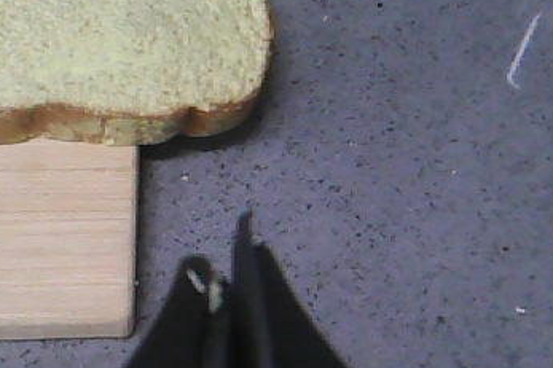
lateral correction for the plain bread ... left
lens-to-plain bread distance (centimeters) ... 34
